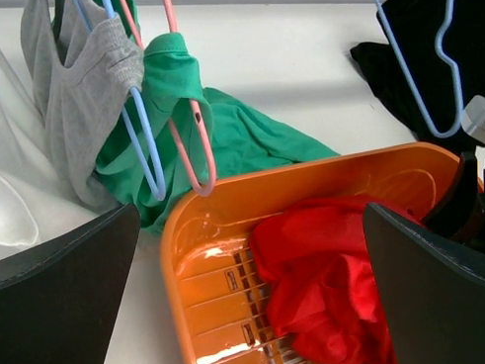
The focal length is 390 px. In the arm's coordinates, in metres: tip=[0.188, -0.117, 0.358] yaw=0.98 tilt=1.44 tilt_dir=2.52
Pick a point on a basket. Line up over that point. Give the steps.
Basket: at (235, 358)
Where the gripper would land: (185, 337)
Offset right in the image ~ 0.057 m
Offset up in the image ~ -0.020 m
Image right, in the arm's axes = (cos(yaw), sin(yaw)) = (cos(0.98), sin(0.98)) = (0.557, 0.830)
Image up, in the arm's axes = (-sin(yaw), cos(yaw)) = (-0.830, 0.557)
Move = offset right * image right + offset up * image up = 0.057 * (0.557, 0.830) + (-0.020) * (-0.830, 0.557) = (0.048, 0.036) m
Target = tip + move = (0.188, -0.117) + (0.048, 0.036) = (0.236, -0.081) m
Length of the move = sqrt(0.048**2 + 0.036**2) = 0.060 m
Lined up before moving (within 0.02 m)? 0.060 >= 0.02, so no
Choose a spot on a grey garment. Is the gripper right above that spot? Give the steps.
Grey garment: at (81, 84)
Where the gripper would land: (185, 337)
Offset right in the image ~ -0.099 m
Offset up in the image ~ 0.118 m
Image right, in the arm's axes = (cos(yaw), sin(yaw)) = (cos(0.98), sin(0.98)) = (0.557, 0.830)
Image up, in the arm's axes = (-sin(yaw), cos(yaw)) = (-0.830, 0.557)
Move = offset right * image right + offset up * image up = -0.099 * (0.557, 0.830) + 0.118 * (-0.830, 0.557) = (-0.153, -0.016) m
Target = tip + move = (0.188, -0.117) + (-0.153, -0.016) = (0.035, -0.133) m
Length of the move = sqrt((-0.153)**2 + (-0.016)**2) = 0.154 m
Lined up (within 0.02 m)? 0.154 >= 0.02, so no
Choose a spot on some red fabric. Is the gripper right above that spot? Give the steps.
Red fabric: at (309, 252)
Where the gripper would land: (185, 337)
Offset right in the image ~ 0.119 m
Offset up in the image ~ 0.076 m
Image right, in the arm's axes = (cos(yaw), sin(yaw)) = (cos(0.98), sin(0.98)) = (0.557, 0.830)
Image up, in the arm's axes = (-sin(yaw), cos(yaw)) = (-0.830, 0.557)
Move = offset right * image right + offset up * image up = 0.119 * (0.557, 0.830) + 0.076 * (-0.830, 0.557) = (0.003, 0.141) m
Target = tip + move = (0.188, -0.117) + (0.003, 0.141) = (0.191, 0.024) m
Length of the move = sqrt(0.003**2 + 0.141**2) = 0.141 m
Lined up (within 0.02 m)? 0.141 >= 0.02, so no
